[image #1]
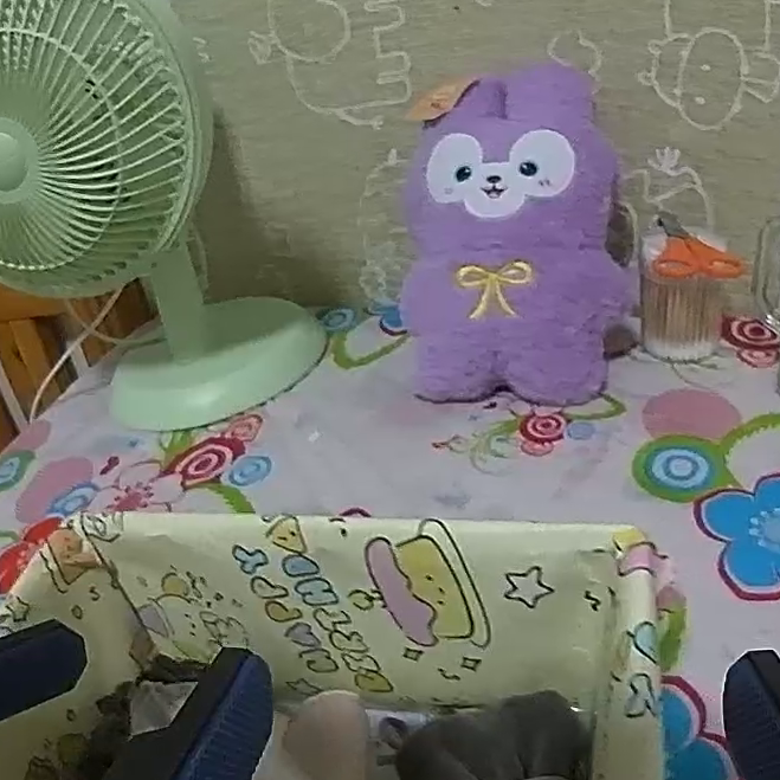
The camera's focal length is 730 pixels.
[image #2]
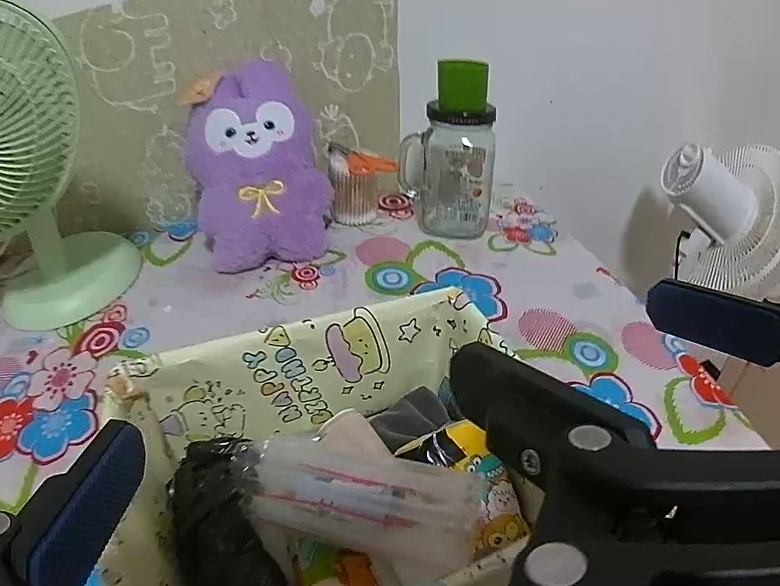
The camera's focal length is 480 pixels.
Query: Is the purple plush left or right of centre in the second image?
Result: left
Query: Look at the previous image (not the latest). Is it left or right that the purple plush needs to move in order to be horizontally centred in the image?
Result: left
